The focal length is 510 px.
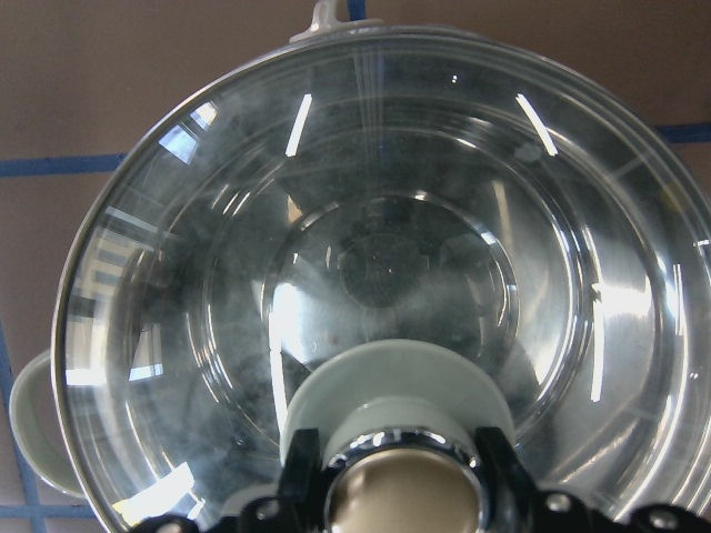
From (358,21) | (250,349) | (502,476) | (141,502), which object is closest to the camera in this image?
(502,476)

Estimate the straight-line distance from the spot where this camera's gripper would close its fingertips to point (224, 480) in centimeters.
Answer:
10.5

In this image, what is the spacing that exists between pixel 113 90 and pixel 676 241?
0.287 m

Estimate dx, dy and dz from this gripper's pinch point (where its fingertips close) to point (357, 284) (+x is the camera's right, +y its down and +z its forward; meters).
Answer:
(-0.013, -0.049, 0.097)

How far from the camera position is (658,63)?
27.8 centimetres

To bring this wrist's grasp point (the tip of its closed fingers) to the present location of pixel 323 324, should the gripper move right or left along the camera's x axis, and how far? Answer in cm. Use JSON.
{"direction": "left", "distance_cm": 3.0}

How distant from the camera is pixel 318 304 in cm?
25.7

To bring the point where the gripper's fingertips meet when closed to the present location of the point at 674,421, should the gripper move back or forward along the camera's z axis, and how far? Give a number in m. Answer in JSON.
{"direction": "forward", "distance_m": 0.029}

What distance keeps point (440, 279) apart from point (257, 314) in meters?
0.093

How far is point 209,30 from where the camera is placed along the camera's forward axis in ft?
0.921

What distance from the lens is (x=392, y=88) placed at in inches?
7.13

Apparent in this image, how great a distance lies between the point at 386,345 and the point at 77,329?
0.111 metres

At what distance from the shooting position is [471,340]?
26.4 cm

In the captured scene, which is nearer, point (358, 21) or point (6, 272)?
point (358, 21)

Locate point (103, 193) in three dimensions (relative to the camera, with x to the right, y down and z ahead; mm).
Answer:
(-85, -23, 169)

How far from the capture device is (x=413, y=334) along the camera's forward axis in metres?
0.266

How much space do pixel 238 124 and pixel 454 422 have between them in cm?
12.5

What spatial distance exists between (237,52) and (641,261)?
0.227 meters

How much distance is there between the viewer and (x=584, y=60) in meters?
0.279

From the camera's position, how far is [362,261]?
0.254 m

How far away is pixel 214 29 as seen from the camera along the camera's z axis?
0.280m

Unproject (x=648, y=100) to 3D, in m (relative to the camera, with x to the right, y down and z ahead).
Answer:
(0.158, -0.090, 0.283)

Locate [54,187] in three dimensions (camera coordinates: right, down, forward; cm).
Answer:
(-18.2, -4.5, 30.3)

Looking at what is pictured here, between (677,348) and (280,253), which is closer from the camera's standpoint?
(677,348)

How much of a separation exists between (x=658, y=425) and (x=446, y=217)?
0.123 metres

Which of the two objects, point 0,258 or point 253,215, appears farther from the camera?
point 0,258

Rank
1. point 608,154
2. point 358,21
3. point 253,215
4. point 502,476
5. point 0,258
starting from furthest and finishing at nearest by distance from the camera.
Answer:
point 0,258 > point 358,21 > point 253,215 > point 608,154 > point 502,476
